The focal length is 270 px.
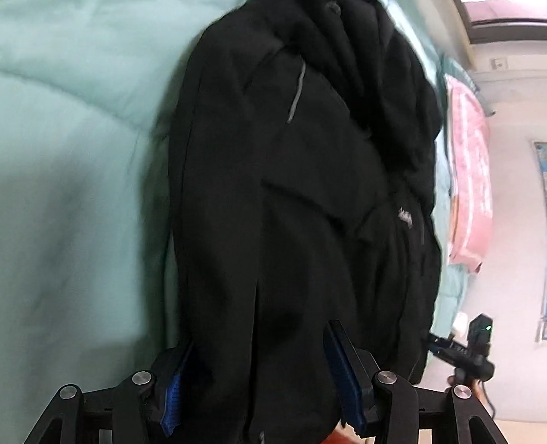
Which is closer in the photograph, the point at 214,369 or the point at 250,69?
the point at 214,369

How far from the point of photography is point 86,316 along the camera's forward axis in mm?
80

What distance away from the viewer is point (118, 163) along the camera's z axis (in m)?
0.095

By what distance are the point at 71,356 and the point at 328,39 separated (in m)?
0.264

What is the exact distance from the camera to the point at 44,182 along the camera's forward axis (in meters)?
0.069

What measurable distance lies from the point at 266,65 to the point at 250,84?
0.023 m

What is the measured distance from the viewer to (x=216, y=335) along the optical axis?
0.092 metres

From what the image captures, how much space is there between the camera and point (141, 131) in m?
0.104

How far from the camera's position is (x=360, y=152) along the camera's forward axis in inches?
8.13

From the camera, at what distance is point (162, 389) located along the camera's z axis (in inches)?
2.49

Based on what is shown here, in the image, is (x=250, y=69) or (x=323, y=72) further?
(x=323, y=72)

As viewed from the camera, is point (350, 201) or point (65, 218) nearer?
point (65, 218)

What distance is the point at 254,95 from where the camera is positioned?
0.457 feet

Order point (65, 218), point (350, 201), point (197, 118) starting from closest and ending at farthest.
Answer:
point (65, 218) → point (197, 118) → point (350, 201)

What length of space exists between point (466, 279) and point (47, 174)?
1075mm

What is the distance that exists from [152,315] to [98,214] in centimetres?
4.9

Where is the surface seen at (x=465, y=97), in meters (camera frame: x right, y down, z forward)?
(0.737, -0.509, 0.746)

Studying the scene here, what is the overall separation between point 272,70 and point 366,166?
0.113 metres

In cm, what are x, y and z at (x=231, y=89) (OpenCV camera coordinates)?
(-2.0, -6.6, 11.8)

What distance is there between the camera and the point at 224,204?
105mm

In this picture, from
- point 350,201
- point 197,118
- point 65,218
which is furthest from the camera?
point 350,201

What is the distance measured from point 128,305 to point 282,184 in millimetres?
99

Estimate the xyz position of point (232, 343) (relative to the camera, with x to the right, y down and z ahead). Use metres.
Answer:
(-0.016, 0.047, 0.095)
